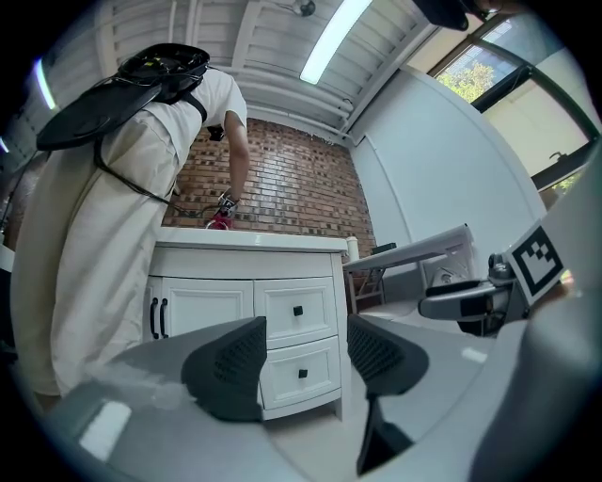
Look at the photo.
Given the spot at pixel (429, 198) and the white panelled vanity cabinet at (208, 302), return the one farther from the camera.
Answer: the spot at pixel (429, 198)
